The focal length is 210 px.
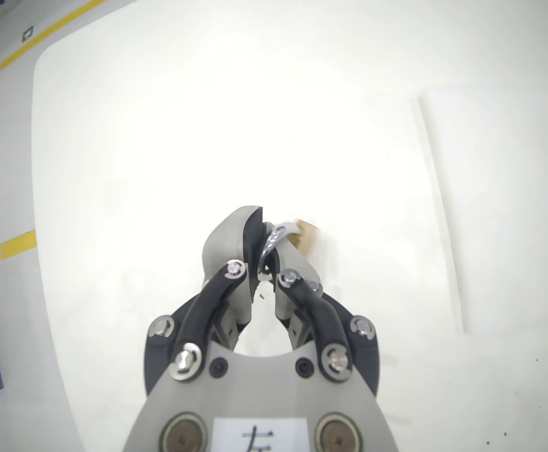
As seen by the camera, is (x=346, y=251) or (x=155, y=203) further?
(x=155, y=203)

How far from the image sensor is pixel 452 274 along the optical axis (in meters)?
0.363

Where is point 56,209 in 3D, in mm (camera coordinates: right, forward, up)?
(-547, 501, 42)

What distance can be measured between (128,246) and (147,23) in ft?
1.876

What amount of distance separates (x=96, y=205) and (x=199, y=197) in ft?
0.892

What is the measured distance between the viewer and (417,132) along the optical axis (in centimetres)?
38.0

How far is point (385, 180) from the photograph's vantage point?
0.385 meters

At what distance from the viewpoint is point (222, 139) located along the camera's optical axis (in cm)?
43.8

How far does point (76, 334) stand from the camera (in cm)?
48.2

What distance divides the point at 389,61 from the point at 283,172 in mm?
310

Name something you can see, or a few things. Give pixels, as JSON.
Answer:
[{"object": "polished silver metal shackle", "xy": [275, 240]}, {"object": "lock", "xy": [308, 238]}]

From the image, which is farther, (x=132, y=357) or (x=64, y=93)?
(x=64, y=93)

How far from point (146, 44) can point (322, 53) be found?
1.428ft

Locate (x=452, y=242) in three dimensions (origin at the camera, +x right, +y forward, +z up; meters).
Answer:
(0.347, 0.364, -0.031)

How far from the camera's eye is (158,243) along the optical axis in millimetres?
454

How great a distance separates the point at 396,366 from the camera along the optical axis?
1.212 feet

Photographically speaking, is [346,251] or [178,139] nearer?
[346,251]

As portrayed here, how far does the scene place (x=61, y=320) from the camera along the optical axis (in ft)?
1.609
